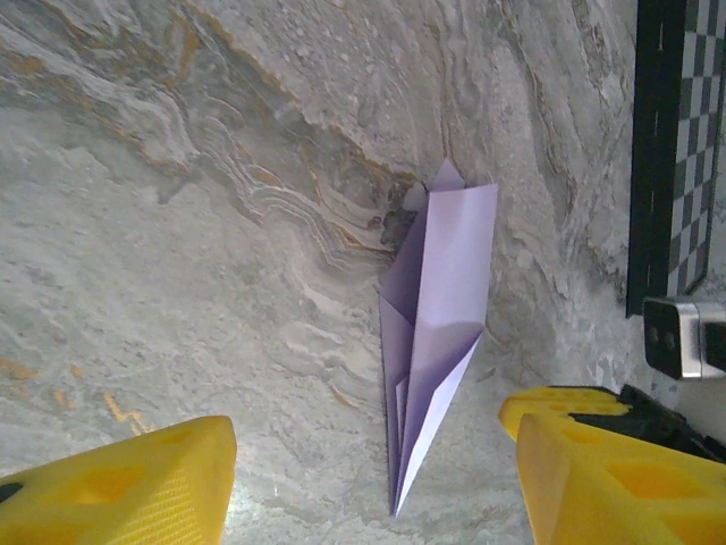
Is pixel (435, 174) more in the foreground than pixel (14, 294)? Reply YES or NO.
Answer:
NO
Compute the depth of pixel (388, 259) in camera coordinates.
Answer:
Looks like 23.7 centimetres.
Range to pixel (0, 215)?
Answer:
Pixel (0, 215) sits about 12.6 centimetres away.
